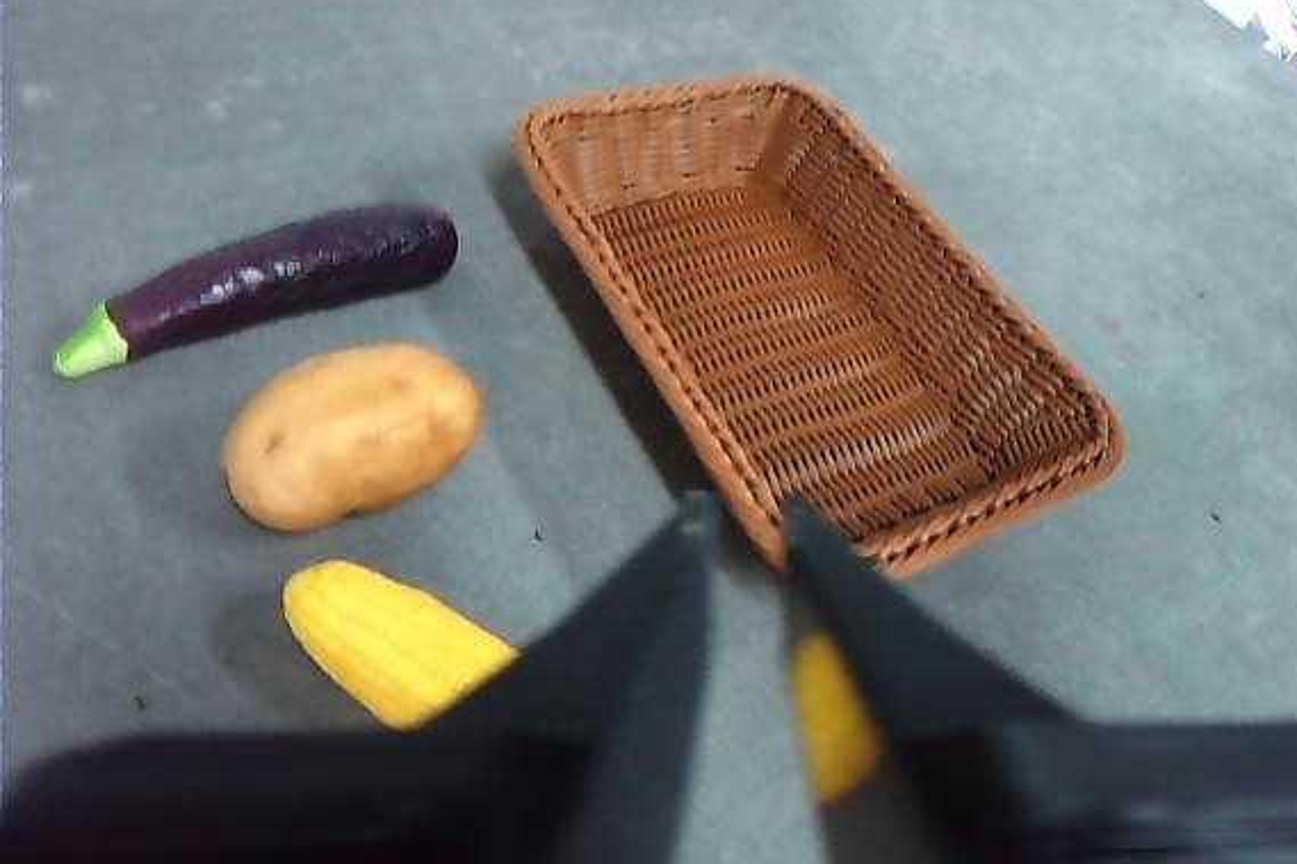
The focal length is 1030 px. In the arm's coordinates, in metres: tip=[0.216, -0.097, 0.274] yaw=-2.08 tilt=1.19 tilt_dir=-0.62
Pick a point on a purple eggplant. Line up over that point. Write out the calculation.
Purple eggplant: at (274, 274)
Going straight down, the gripper lands: below the image
Error right in the image ≈ -0.150 m
Error up in the image ≈ 0.258 m
Image right, in the arm's axes = (cos(yaw), sin(yaw)) = (cos(-2.08), sin(-2.08)) = (-0.487, -0.873)
Image up, in the arm's axes = (-sin(yaw), cos(yaw)) = (0.873, -0.487)
Move = error right × image right + error up × image up = -0.150 × (-0.487, -0.873) + 0.258 × (0.873, -0.487) = (0.298, 0.005) m
New position = tip + move = (0.216, -0.097) + (0.298, 0.005) = (0.514, -0.092) m
Length of the move = √(0.298² + 0.005²) = 0.298 m
Lined up to begin with (within 0.02 m)? 0.298 ≥ 0.02, so no
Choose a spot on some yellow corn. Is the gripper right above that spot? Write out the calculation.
Yellow corn: at (388, 641)
Going straight down, the gripper lands: below the image
Error right in the image ≈ -0.065 m
Error up in the image ≈ 0.098 m
Image right, in the arm's axes = (cos(yaw), sin(yaw)) = (cos(-2.08), sin(-2.08)) = (-0.487, -0.873)
Image up, in the arm's axes = (-sin(yaw), cos(yaw)) = (0.873, -0.487)
Move = error right × image right + error up × image up = -0.065 × (-0.487, -0.873) + 0.098 × (0.873, -0.487) = (0.117, 0.009) m
New position = tip + move = (0.216, -0.097) + (0.117, 0.009) = (0.333, -0.088) m
Length of the move = √(0.117² + 0.009²) = 0.117 m
Lined up (within 0.02 m)? 0.117 ≥ 0.02, so no
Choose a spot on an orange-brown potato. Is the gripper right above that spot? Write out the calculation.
Orange-brown potato: at (354, 436)
Going straight down, the gripper lands: below the image
Error right in the image ≈ -0.094 m
Error up in the image ≈ 0.166 m
Image right, in the arm's axes = (cos(yaw), sin(yaw)) = (cos(-2.08), sin(-2.08)) = (-0.487, -0.873)
Image up, in the arm's axes = (-sin(yaw), cos(yaw)) = (0.873, -0.487)
Move = error right × image right + error up × image up = -0.094 × (-0.487, -0.873) + 0.166 × (0.873, -0.487) = (0.191, 0.001) m
New position = tip + move = (0.216, -0.097) + (0.191, 0.001) = (0.407, -0.096) m
Length of the move = √(0.191² + 0.001²) = 0.191 m
Lined up (within 0.02 m)? 0.191 ≥ 0.02, so no
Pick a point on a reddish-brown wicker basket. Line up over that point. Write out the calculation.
Reddish-brown wicker basket: at (812, 304)
Going straight down, the gripper lands: below the image
Error right in the image ≈ 0.100 m
Error up in the image ≈ 0.331 m
Image right, in the arm's axes = (cos(yaw), sin(yaw)) = (cos(-2.08), sin(-2.08)) = (-0.487, -0.873)
Image up, in the arm's axes = (-sin(yaw), cos(yaw)) = (0.873, -0.487)
Move = error right × image right + error up × image up = 0.100 × (-0.487, -0.873) + 0.331 × (0.873, -0.487) = (0.240, -0.248) m
New position = tip + move = (0.216, -0.097) + (0.240, -0.248) = (0.456, -0.345) m
Length of the move = √(0.240² + (-0.248)²) = 0.345 m
Lined up to begin with (within 0.02 m)? 0.345 ≥ 0.02, so no
